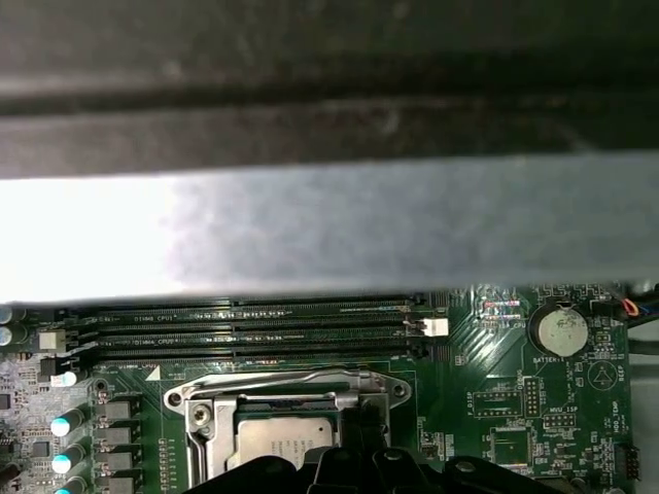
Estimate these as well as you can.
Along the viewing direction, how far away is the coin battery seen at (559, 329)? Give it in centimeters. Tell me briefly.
About 16.3 centimetres.
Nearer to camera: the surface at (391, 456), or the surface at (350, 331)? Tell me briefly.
That would be the surface at (391, 456).
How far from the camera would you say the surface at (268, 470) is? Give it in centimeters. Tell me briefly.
About 9.4 centimetres from the camera.
